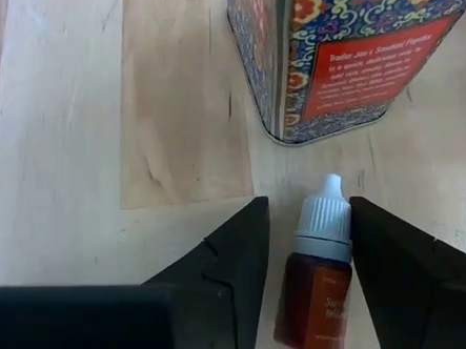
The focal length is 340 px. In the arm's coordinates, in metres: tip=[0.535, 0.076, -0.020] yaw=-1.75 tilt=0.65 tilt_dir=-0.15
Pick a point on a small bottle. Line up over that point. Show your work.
Small bottle: pixel (312, 265)
Going straight down, the gripper lands at: (316, 216)
Offset right in the image ~ -0.002 m
Offset up in the image ~ -0.015 m
Image right, in the arm's axes = (cos(yaw), sin(yaw)) = (cos(-1.75), sin(-1.75)) = (-0.178, -0.984)
Image up, in the arm's axes = (-sin(yaw), cos(yaw)) = (0.984, -0.178)
Move = offset right * image right + offset up * image up = -0.002 * (-0.178, -0.984) + (-0.015) * (0.984, -0.178) = (-0.014, 0.005) m
New position = tip + move = (0.535, 0.076) + (-0.014, 0.005) = (0.521, 0.081) m
Length of the move = sqrt((-0.014)**2 + 0.005**2) = 0.015 m
Lined up before moving (within 0.02 m)? 0.015 < 0.02, so yes
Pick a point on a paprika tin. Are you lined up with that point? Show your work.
Paprika tin: pixel (353, 43)
Going straight down, the gripper lands at: (316, 216)
Offset right in the image ~ 0.005 m
Offset up in the image ~ 0.029 m
Image right, in the arm's axes = (cos(yaw), sin(yaw)) = (cos(-1.75), sin(-1.75)) = (-0.178, -0.984)
Image up, in the arm's axes = (-sin(yaw), cos(yaw)) = (0.984, -0.178)
Move = offset right * image right + offset up * image up = 0.005 * (-0.178, -0.984) + 0.029 * (0.984, -0.178) = (0.028, -0.010) m
New position = tip + move = (0.535, 0.076) + (0.028, -0.010) = (0.563, 0.066) m
Length of the move = sqrt(0.028**2 + (-0.010)**2) = 0.030 m
Lined up (within 0.02 m)? 0.030 >= 0.02, so no
